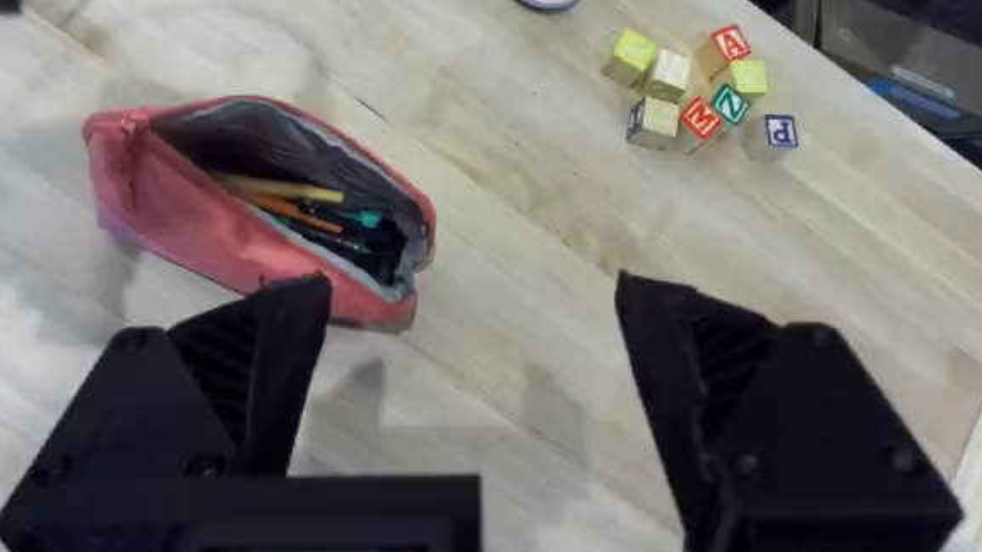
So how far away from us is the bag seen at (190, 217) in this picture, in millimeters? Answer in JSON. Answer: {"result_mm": 366}
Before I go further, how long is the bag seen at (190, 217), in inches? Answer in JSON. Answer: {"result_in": 8.9}
